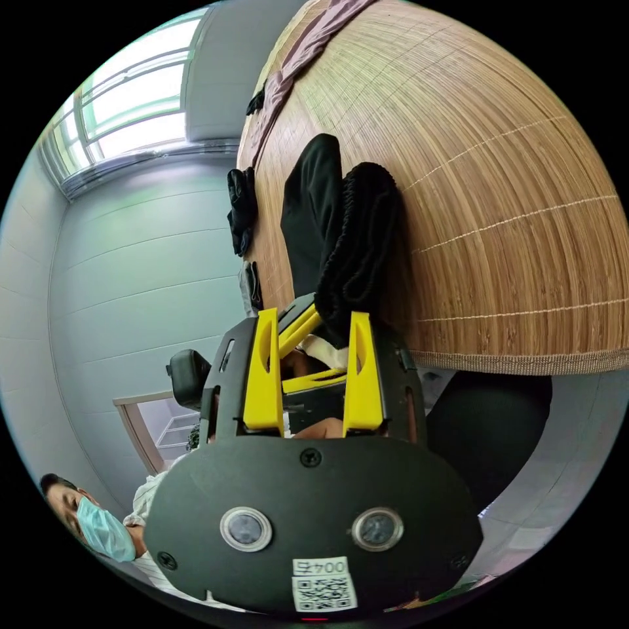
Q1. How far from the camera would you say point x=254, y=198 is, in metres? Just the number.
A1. 0.728

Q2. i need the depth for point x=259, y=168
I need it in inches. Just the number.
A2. 24.9

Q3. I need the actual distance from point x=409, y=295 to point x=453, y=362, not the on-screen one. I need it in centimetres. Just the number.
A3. 8.3

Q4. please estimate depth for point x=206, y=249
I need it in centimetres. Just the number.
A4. 164.5

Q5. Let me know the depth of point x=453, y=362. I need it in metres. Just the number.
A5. 0.141

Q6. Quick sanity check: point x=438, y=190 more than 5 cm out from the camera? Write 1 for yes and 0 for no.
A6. 1

